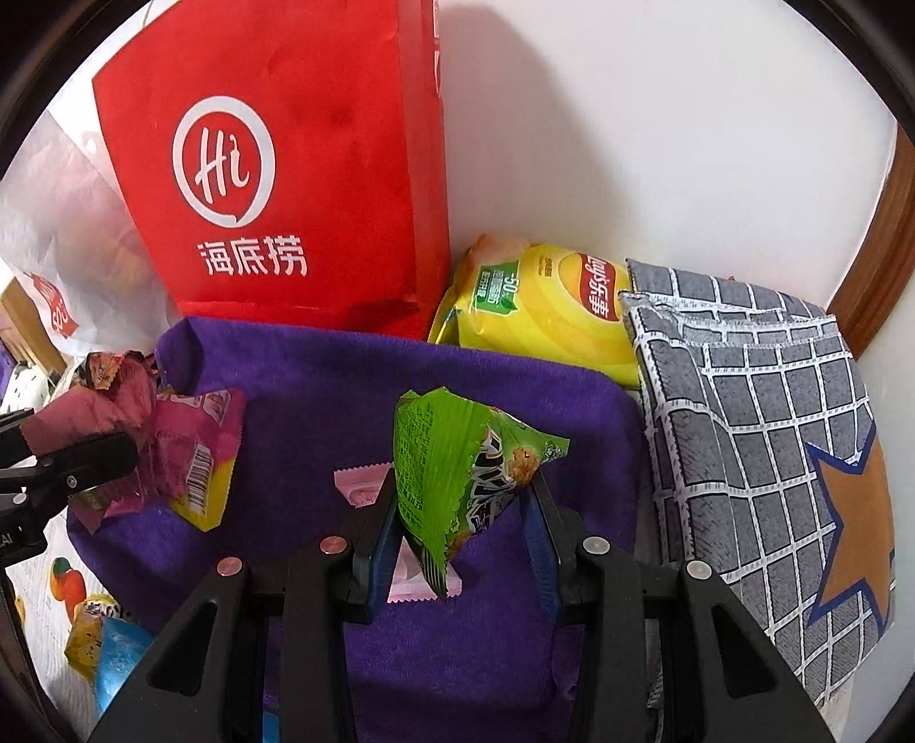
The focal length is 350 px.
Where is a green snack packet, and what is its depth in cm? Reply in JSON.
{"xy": [465, 458], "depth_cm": 7.7}
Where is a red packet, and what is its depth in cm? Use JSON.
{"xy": [274, 140], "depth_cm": 11.9}
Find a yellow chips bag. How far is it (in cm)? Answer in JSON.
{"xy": [519, 298], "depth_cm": 21.6}
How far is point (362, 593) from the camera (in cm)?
6.7
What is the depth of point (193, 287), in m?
0.204
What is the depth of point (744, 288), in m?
0.206
